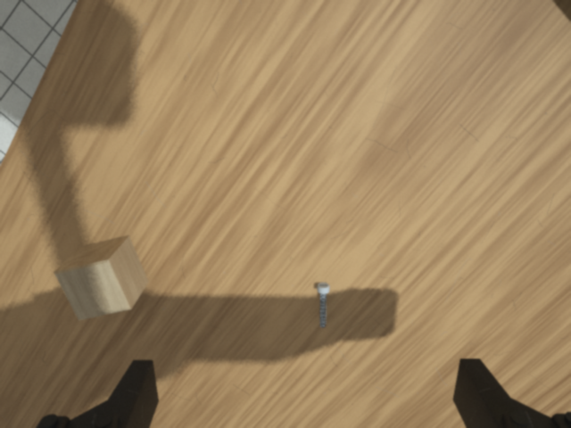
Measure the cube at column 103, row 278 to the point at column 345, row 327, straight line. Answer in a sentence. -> As the crow flies, the cube at column 103, row 278 to the point at column 345, row 327 is 11.4 centimetres.
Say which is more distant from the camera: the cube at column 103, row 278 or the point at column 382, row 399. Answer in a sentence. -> Of the cube at column 103, row 278 and the point at column 382, row 399, the more distant from the viewpoint is the point at column 382, row 399.
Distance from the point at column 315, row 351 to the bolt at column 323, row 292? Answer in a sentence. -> The distance separating the bolt at column 323, row 292 and the point at column 315, row 351 is roughly 3.9 centimetres.
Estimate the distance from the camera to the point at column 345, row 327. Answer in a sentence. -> The image puts the point at column 345, row 327 at a depth of 21.0 centimetres.
